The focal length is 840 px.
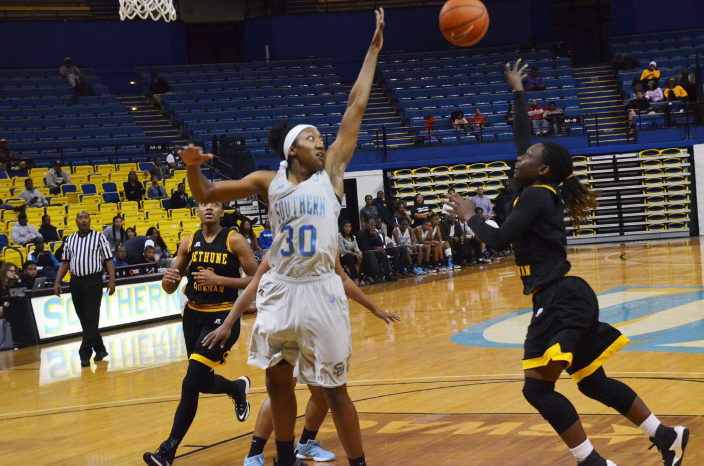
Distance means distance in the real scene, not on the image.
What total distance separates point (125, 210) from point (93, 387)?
9.33 meters

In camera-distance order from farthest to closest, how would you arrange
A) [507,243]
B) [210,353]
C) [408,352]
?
[408,352]
[210,353]
[507,243]

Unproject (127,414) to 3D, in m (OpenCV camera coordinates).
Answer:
(-1.79, 1.45, 6.76)

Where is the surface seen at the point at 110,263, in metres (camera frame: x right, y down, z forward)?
(-2.89, 0.37, 10.09)

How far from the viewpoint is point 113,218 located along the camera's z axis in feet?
52.0

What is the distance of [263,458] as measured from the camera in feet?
15.7

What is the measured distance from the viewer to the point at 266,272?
430 cm

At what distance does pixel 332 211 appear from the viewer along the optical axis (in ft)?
13.5

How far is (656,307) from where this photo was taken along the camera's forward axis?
33.5ft

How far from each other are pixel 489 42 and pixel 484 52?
116 centimetres

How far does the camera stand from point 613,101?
25.9 meters

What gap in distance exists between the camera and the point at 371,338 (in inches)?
389

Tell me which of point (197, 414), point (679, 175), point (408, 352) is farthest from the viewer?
point (679, 175)

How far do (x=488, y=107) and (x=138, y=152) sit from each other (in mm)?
10281

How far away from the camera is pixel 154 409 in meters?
6.83

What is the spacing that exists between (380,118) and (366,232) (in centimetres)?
902

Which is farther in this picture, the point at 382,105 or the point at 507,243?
the point at 382,105

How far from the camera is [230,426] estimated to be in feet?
19.7

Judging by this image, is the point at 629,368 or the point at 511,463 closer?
the point at 511,463

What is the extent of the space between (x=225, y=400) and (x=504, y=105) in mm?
19580

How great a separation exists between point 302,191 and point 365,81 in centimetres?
68

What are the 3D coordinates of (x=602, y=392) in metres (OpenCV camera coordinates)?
(1.23, 0.79, 4.16)

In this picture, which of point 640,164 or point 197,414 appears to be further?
point 640,164
